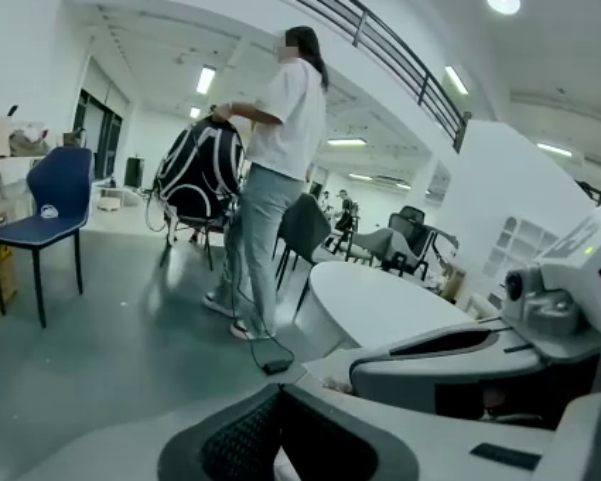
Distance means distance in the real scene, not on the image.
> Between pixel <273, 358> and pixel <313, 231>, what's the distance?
Somewhere around 0.84 metres.
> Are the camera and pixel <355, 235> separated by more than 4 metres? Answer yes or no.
no
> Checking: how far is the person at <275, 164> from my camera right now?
Around 0.91 metres.
